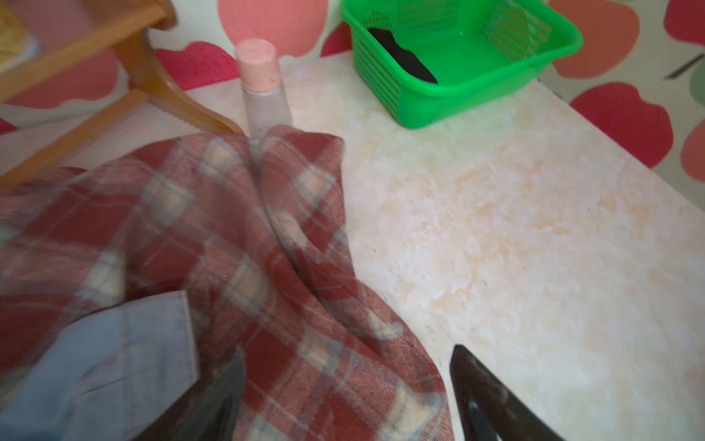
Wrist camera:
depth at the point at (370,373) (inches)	7.7
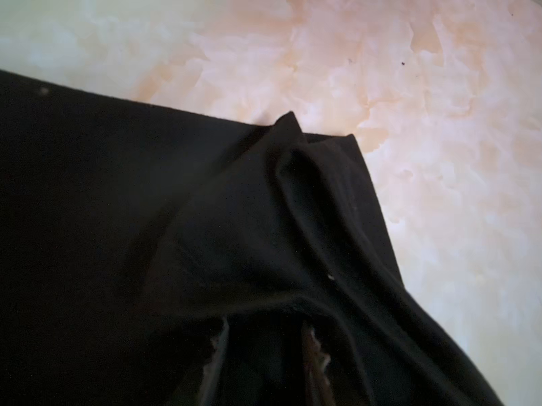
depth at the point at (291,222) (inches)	4.5
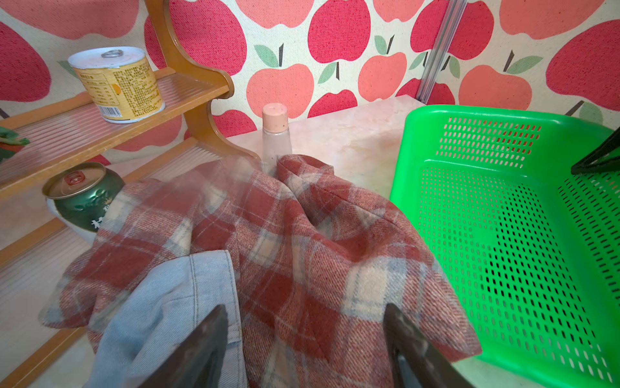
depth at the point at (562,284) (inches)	11.3
